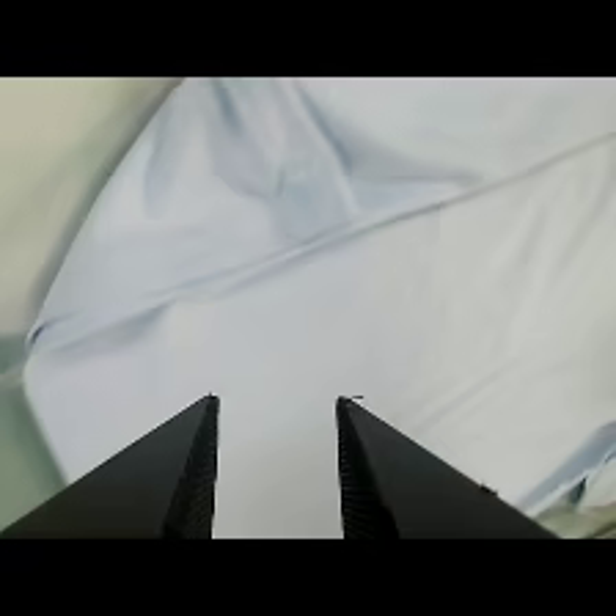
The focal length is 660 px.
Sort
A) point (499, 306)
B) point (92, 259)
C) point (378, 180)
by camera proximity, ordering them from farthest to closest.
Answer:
point (499, 306) > point (378, 180) > point (92, 259)

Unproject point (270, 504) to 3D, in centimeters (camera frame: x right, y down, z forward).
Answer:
(-0.9, 10.5, 37.2)

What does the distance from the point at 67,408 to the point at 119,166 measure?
105 mm

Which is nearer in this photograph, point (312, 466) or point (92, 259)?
point (92, 259)

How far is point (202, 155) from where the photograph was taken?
26.6cm

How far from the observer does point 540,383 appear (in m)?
0.47

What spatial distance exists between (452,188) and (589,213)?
0.426 feet

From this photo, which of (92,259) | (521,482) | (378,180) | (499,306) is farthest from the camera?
(521,482)

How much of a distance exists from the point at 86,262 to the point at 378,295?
0.516 ft

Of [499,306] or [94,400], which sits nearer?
[94,400]

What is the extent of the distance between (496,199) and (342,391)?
0.14m

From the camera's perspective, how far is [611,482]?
0.60 metres

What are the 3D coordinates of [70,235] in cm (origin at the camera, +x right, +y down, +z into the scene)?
(-8.2, -3.2, 25.0)

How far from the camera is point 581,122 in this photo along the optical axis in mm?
383

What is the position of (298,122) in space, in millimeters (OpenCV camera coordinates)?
(5, -84, 283)

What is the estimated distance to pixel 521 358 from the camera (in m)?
0.45

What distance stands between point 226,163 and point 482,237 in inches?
6.78

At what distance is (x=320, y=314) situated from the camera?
335 millimetres

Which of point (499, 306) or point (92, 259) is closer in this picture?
point (92, 259)

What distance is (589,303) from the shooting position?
18.34 inches

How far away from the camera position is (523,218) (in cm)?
38.9

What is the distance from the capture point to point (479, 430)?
1.485ft

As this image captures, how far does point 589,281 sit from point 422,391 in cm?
15.3
